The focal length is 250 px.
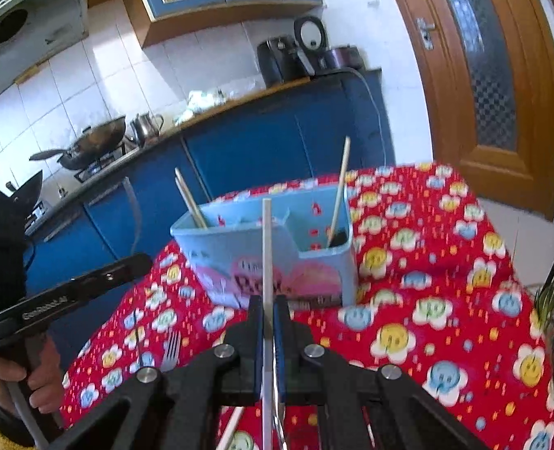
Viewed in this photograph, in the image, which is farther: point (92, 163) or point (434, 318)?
point (92, 163)

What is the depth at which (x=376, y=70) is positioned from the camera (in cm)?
121.9

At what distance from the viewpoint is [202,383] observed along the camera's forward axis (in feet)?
0.196

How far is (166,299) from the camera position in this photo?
0.341 m

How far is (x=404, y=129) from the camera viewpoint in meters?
1.353

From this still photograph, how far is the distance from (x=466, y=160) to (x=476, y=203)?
3.868 feet

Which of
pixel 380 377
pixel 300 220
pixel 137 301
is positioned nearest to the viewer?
pixel 380 377

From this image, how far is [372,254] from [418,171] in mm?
252

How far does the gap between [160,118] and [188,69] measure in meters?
0.349

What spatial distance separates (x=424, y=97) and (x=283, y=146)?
93.4 centimetres

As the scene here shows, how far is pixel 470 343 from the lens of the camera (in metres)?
0.148

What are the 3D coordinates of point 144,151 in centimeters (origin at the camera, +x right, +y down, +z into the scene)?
(-39.6, -22.9, 66.0)

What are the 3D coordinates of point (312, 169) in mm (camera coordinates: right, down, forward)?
(163, -253, 1105)

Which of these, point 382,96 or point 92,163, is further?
point 382,96

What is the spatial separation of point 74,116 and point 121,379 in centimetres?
121.2

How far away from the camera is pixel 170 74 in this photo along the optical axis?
41.55 inches

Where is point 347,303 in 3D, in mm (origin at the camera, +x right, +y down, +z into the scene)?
(74, 80, 243)

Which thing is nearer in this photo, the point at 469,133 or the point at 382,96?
the point at 469,133

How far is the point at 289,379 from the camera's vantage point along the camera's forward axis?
6.8 cm

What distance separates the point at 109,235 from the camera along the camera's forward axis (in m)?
0.661

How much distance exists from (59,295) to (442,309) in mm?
300

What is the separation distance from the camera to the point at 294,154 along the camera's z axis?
102.6 cm

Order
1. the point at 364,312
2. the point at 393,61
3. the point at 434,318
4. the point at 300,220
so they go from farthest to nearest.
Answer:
1. the point at 393,61
2. the point at 300,220
3. the point at 364,312
4. the point at 434,318
